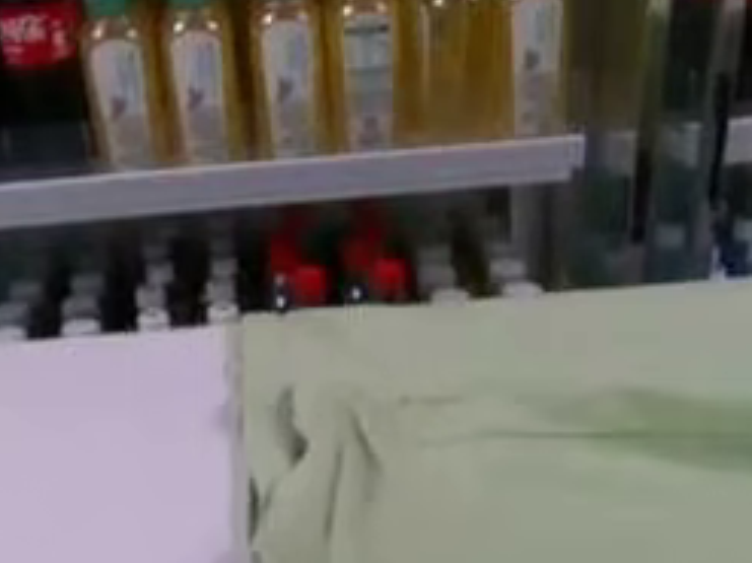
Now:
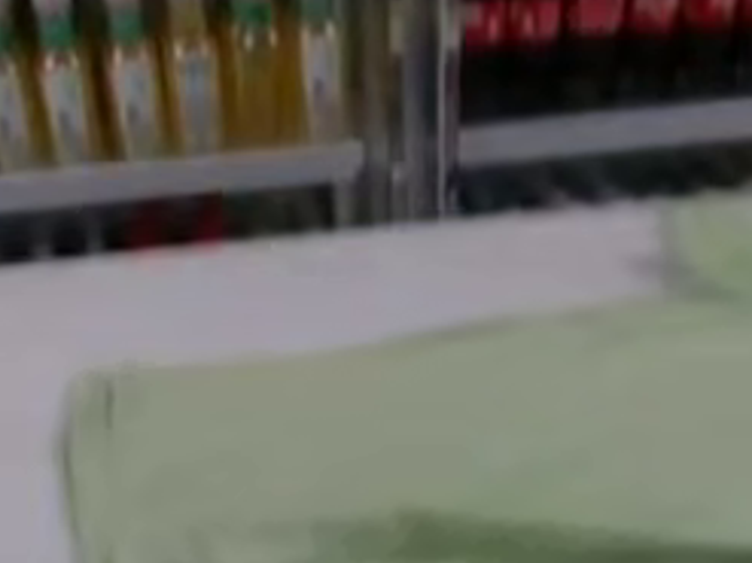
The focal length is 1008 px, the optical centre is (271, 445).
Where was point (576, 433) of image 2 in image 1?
out of view
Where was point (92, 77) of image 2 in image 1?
[234, 45]
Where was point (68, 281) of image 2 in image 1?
[234, 369]
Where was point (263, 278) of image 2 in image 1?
[580, 377]
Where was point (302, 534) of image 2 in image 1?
out of view
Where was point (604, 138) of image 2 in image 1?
out of view
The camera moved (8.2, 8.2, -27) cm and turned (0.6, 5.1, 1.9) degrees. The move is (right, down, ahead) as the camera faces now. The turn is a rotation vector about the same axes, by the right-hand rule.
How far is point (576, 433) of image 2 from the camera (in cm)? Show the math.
Same point in image 1: out of view, so can't triangulate
Estimated depth: about 45.8 cm
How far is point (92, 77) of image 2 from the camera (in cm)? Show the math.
Same point in image 1: (234, 45)
Lens distortion: small
Without the rotation = (234, 45) rotated by (-0.6, -5.1, -1.9) degrees = (131, 57)
Parallax in x = 131 - 92 = 39 px
Pixels from centre = 131 - 271 = -140 px
Depth = (focal length * move right - pixels from centre * move ahead) / parallax = (1008 * 8.2 - (-140) * (-27)) / 39 = (8265.6 - 3780) / 39 = 4485.6 / 39 = 115.0 cm
